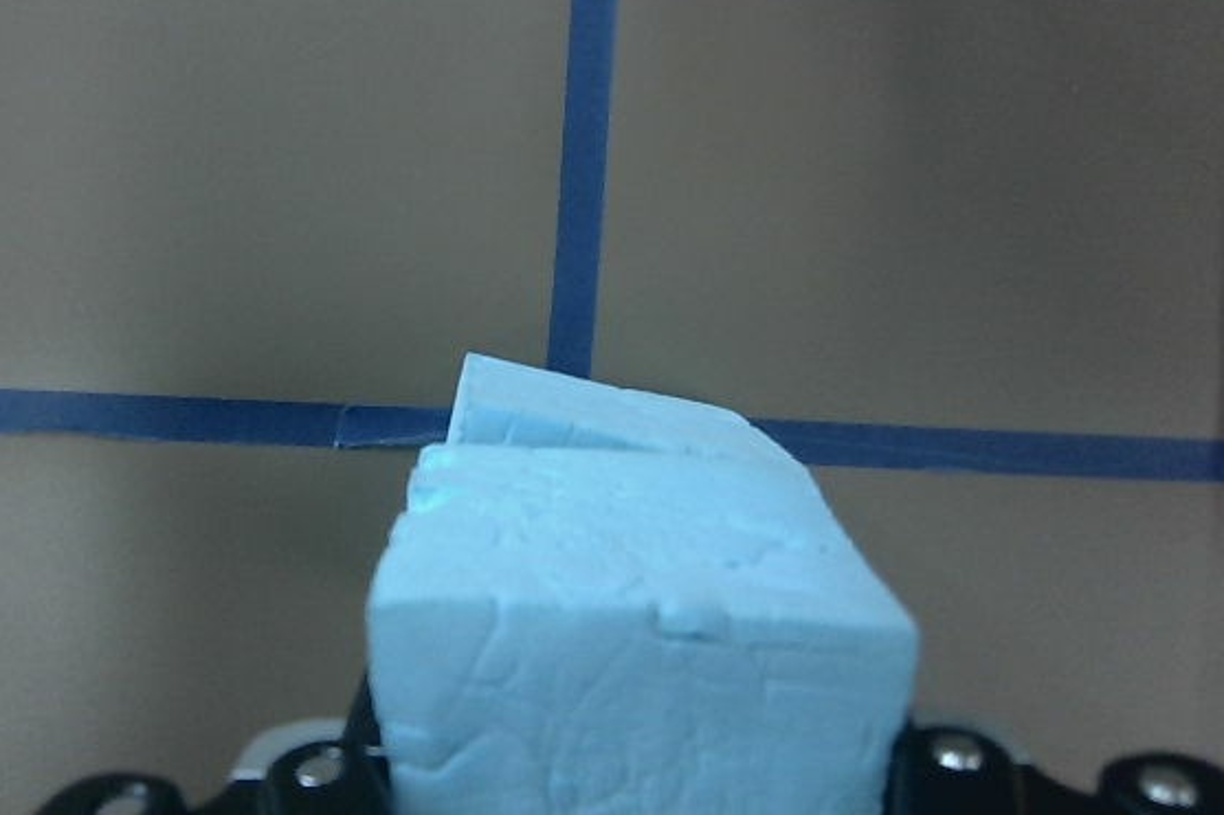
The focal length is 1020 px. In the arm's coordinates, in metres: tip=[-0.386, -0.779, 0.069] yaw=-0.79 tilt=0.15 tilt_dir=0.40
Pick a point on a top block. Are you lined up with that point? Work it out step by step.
Top block: pixel (642, 640)
Where the gripper would land: (605, 657)
Gap right in the picture: about 0.001 m
Gap up in the picture: about 0.015 m
Picture right, in the arm's axes = (cos(yaw), sin(yaw)) = (cos(-0.79), sin(-0.79)) = (0.704, -0.710)
Picture up, in the arm's axes = (-sin(yaw), cos(yaw)) = (0.710, 0.704)
Move = gap right * picture right + gap up * picture up = 0.001 * (0.704, -0.710) + 0.015 * (0.710, 0.704) = (0.011, 0.010) m
Goal = tip + move = (-0.386, -0.779) + (0.011, 0.010) = (-0.375, -0.769) m
Length of the move = sqrt(0.011^2 + 0.010^2) = 0.015 m
Lined up (within 0.02 m)? 0.015 < 0.02, so yes
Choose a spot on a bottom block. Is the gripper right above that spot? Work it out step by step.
Bottom block: pixel (585, 411)
Where the gripper would land: (605, 657)
Gap right in the picture: about 0.003 m
Gap up in the picture: about 0.034 m
Picture right, in the arm's axes = (cos(yaw), sin(yaw)) = (cos(-0.79), sin(-0.79)) = (0.704, -0.710)
Picture up, in the arm's axes = (-sin(yaw), cos(yaw)) = (0.710, 0.704)
Move = gap right * picture right + gap up * picture up = 0.003 * (0.704, -0.710) + 0.034 * (0.710, 0.704) = (0.026, 0.022) m
Goal = tip + move = (-0.386, -0.779) + (0.026, 0.022) = (-0.360, -0.757) m
Length of the move = sqrt(0.026^2 + 0.022^2) = 0.034 m
Lined up (within 0.02 m)? 0.034 >= 0.02, so no
